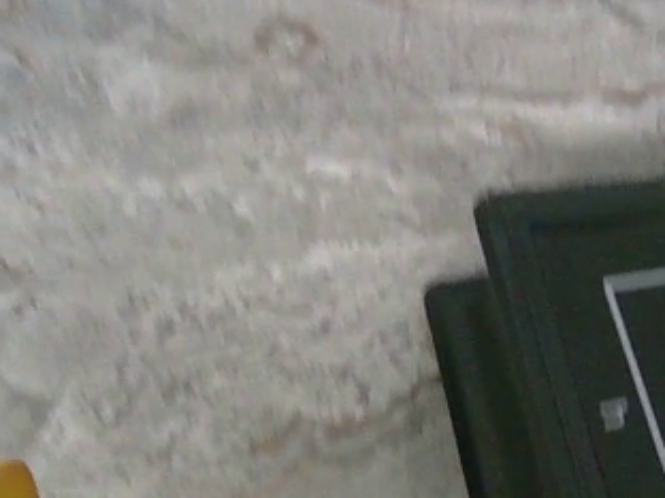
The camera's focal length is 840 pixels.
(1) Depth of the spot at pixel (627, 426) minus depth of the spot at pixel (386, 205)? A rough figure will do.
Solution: -6 centimetres
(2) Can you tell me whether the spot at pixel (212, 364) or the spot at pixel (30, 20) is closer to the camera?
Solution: the spot at pixel (212, 364)
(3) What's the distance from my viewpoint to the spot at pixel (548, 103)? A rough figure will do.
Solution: 20 centimetres
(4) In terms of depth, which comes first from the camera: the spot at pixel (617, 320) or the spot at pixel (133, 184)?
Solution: the spot at pixel (617, 320)
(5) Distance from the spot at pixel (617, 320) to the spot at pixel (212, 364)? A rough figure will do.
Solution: 7 centimetres
